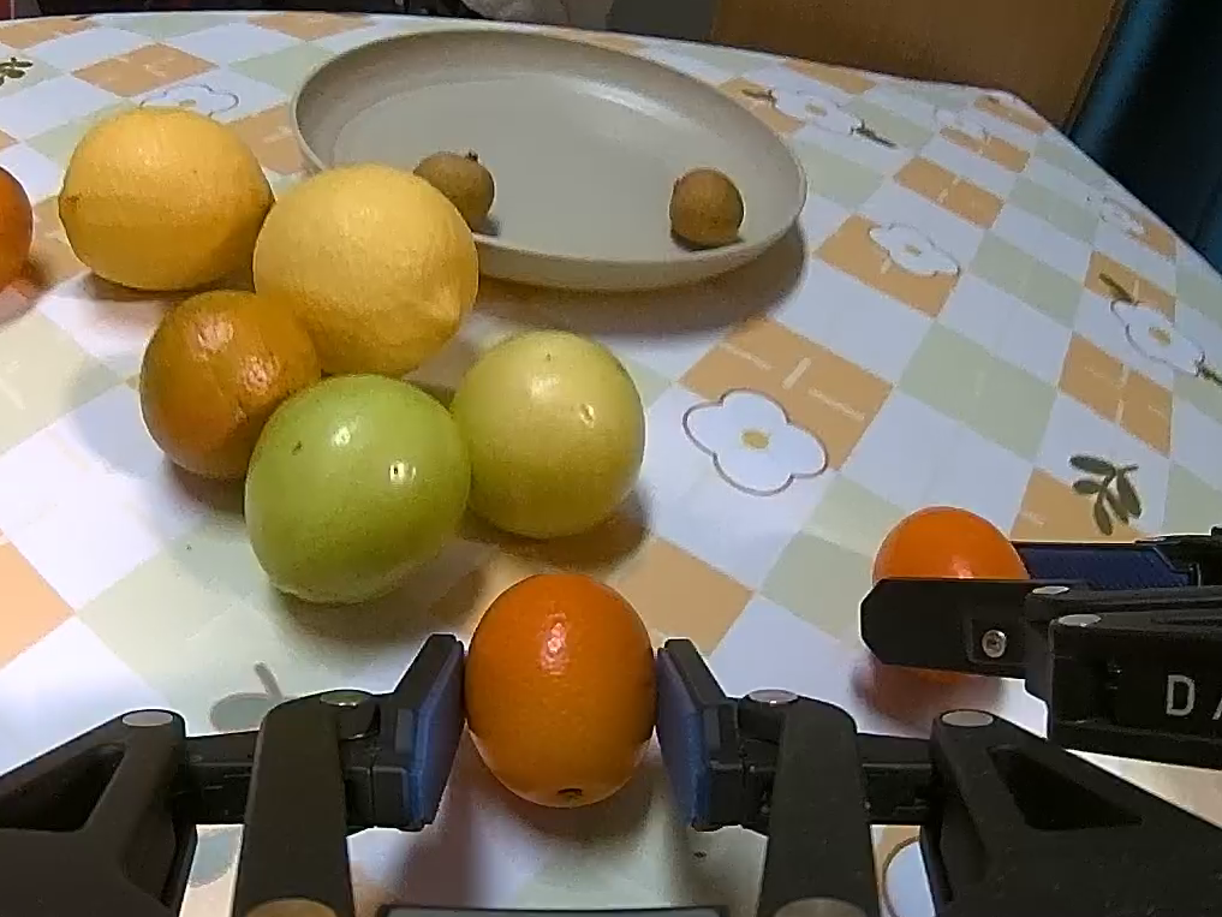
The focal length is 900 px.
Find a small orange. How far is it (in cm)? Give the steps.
Location: (558, 654)
Edge pixels: (559, 573), (559, 805)
Span in the image = 805 - 573 = 232 px
Actual span ~ 3.9 cm
Distance from the camera = focal length * actual span / span in the image = 900 * 3.9 / 232 = 15.1 cm
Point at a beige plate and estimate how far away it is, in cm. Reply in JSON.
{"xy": [584, 134], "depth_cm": 36.6}
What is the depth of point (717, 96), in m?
0.38
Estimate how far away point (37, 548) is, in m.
0.18
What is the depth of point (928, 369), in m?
0.30
